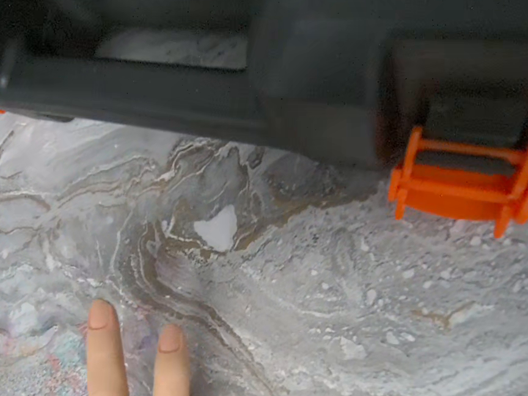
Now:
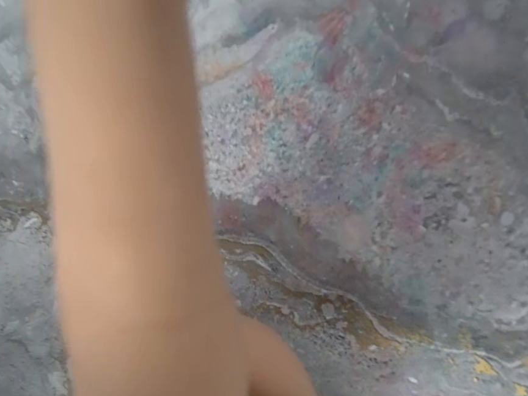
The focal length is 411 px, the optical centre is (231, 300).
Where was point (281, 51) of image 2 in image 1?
[61, 342]
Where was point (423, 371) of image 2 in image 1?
out of view
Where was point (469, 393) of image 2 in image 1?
out of view
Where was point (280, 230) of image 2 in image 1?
out of view
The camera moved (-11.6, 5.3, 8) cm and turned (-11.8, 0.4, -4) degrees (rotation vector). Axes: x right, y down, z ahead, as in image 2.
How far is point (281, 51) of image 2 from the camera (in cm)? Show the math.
Same point in image 1: (61, 342)
Lens distortion: small, but non-square pixels can throw off triangulation
Depth by eye ≈ 15.1 cm
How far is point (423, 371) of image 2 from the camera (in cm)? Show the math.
Same point in image 1: out of view, so can't triangulate
Depth by eye ≈ 15.1 cm
